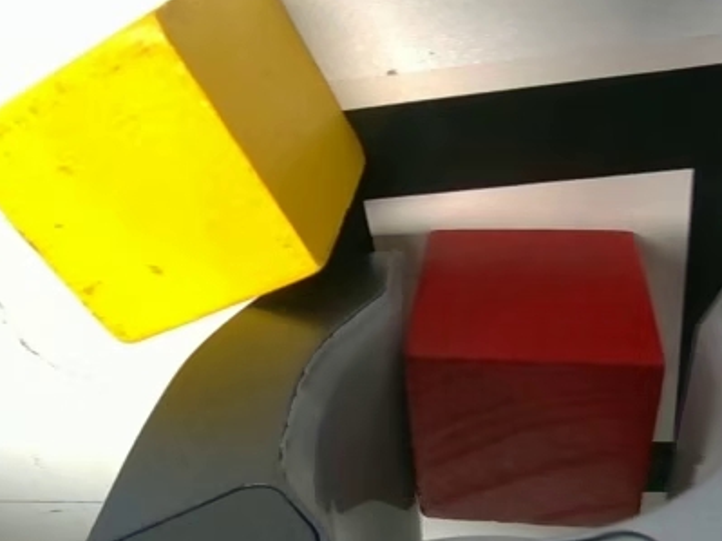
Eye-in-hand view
Working left-to-right across the frame, which of the yellow cube seen at [160, 152] and the red cube seen at [532, 371] gets handled last, the yellow cube seen at [160, 152] or the red cube seen at [532, 371]?
=> the red cube
If y counts upward from the bottom of the image, does min(y of the yellow cube seen at [160, 152], y of the red cube seen at [532, 371]) equal the y of the yellow cube seen at [160, 152]?
=> no
Trading the positions of the yellow cube seen at [160, 152] and the red cube seen at [532, 371], which of them, the yellow cube seen at [160, 152] or the red cube seen at [532, 371], moves to the left?
=> the red cube
Measuring distance in pixels from the image's bottom edge, which of the yellow cube seen at [160, 152] or the red cube seen at [532, 371] is farther?
=> the yellow cube
